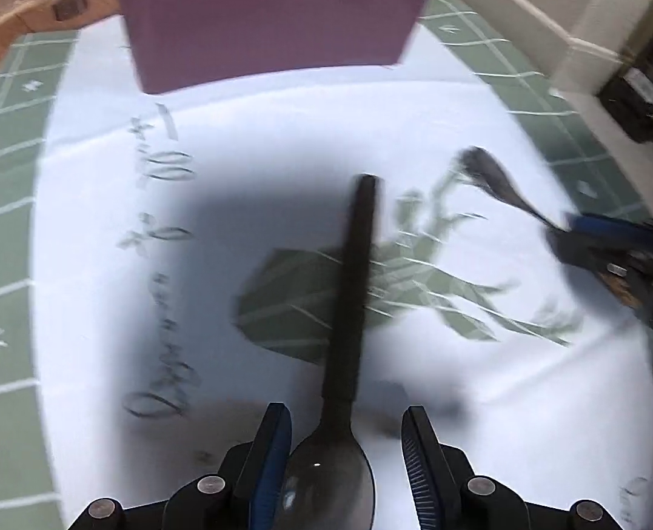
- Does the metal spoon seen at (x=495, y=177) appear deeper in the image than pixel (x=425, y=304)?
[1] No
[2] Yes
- [2]
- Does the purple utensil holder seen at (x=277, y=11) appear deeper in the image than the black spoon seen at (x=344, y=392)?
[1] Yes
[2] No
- [1]
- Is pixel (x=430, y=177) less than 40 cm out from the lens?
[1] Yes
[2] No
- [1]
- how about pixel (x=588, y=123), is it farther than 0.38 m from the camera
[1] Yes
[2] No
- [2]
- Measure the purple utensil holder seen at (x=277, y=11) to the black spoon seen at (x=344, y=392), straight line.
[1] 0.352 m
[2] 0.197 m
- [2]
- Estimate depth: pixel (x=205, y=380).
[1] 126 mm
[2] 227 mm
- [1]
